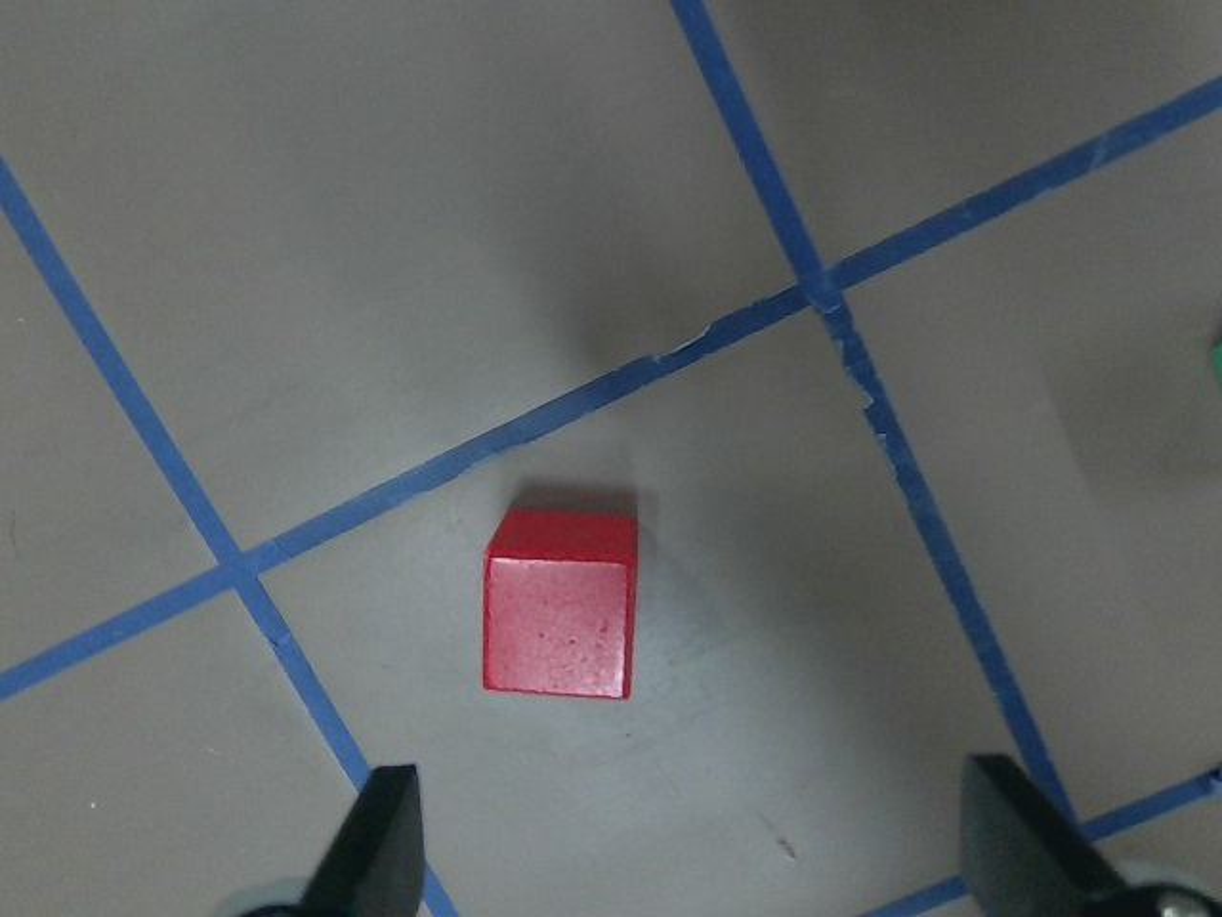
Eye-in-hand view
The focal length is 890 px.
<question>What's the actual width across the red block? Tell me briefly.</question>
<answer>Approximately 4.6 cm.</answer>
